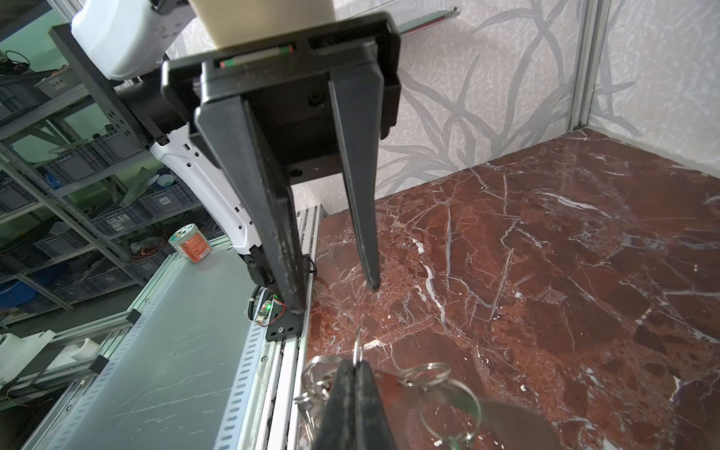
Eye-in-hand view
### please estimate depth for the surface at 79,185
198.1 centimeters.

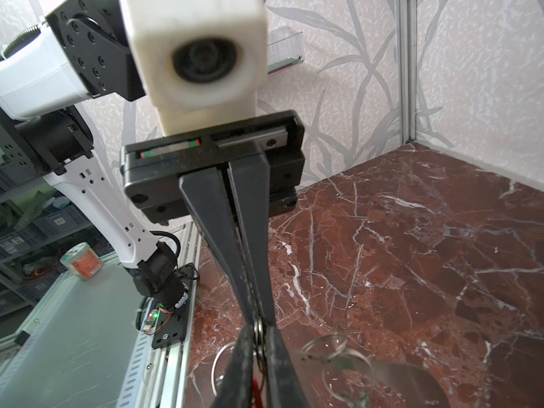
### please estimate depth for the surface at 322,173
81.2 centimeters.

